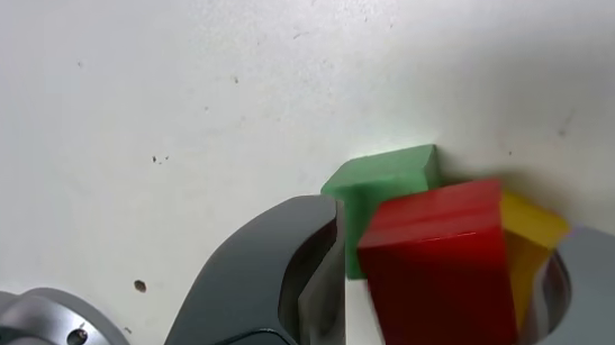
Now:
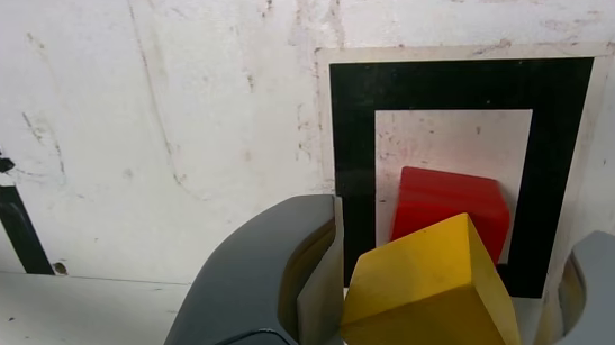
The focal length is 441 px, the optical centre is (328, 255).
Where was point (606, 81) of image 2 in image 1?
out of view
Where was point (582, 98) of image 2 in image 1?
out of view
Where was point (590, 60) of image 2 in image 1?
out of view
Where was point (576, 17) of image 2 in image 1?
out of view
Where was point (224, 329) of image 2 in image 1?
on the gripper
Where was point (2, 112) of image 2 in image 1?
out of view
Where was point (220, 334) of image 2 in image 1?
on the gripper
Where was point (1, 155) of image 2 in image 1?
out of view
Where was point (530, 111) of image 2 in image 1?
out of view
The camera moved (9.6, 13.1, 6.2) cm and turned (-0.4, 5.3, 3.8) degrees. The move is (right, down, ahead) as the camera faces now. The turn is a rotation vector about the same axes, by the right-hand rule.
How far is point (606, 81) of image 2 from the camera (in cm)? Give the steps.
Same point in image 1: out of view, so can't triangulate
Depth ≈ 15.7 cm
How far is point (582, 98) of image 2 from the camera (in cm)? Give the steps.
Same point in image 1: out of view, so can't triangulate
Depth ≈ 16.1 cm
